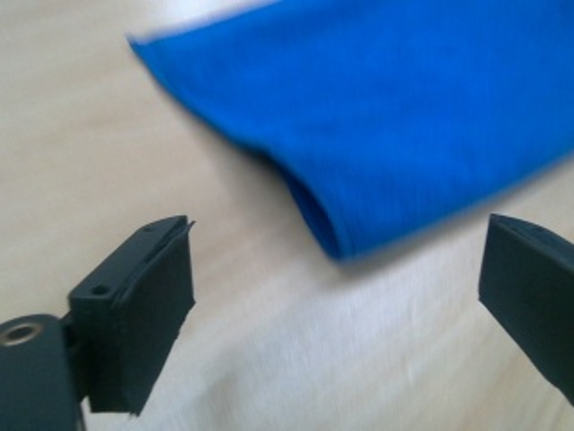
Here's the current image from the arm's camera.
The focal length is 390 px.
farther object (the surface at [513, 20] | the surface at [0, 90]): the surface at [513, 20]
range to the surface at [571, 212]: 17.5 cm
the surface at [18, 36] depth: 25.4 cm
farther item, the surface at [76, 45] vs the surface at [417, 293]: the surface at [76, 45]
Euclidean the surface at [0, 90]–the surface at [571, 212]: 30.4 cm
